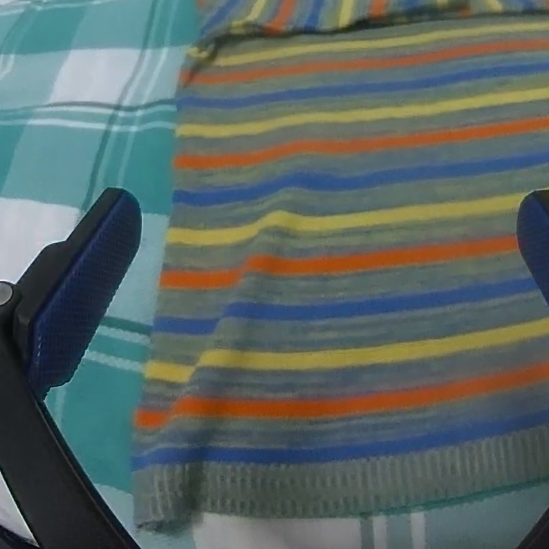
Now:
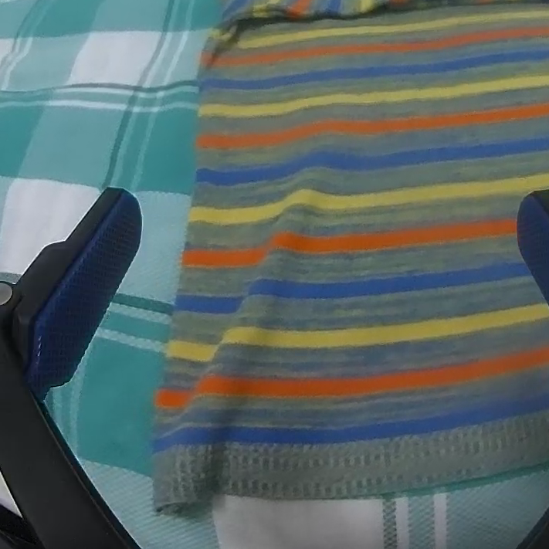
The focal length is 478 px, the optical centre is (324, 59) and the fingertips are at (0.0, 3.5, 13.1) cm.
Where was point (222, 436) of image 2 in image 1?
[199, 455]
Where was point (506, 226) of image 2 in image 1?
[483, 246]
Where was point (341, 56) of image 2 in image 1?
[319, 73]
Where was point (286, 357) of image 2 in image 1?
[261, 378]
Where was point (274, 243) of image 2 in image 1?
[249, 265]
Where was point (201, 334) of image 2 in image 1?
[178, 355]
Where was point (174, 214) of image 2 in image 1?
[152, 235]
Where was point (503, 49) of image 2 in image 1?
[483, 64]
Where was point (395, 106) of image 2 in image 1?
[372, 125]
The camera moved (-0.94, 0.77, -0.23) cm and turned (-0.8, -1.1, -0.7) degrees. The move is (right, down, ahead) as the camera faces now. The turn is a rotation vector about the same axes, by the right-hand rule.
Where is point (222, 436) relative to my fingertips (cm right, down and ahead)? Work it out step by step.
In image 1: (199, 455)
Lens distortion: too large to triangulate
Depth ≈ 16.0 cm
Right of the camera ≈ -4.5 cm
Down from the camera ≈ 16.8 cm
Offset = (right, down, depth) - fingertips = (-4.5, 16.8, 16.0) - (0.0, 3.5, 13.1) = (-4.5, 13.3, 2.9) cm
Is that point where the fingertips would close? no
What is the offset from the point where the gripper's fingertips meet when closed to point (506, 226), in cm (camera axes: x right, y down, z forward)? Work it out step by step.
In image 1: (483, 246)
Lens distortion: too large to triangulate
Depth ≈ 22.9 cm
Right of the camera ≈ 9.6 cm
Down from the camera ≈ 8.9 cm
Offset = (right, down, depth) - fingertips = (9.6, 8.9, 22.9) - (0.0, 3.5, 13.1) = (9.6, 5.4, 9.8) cm
Is that point where the fingertips would close? no
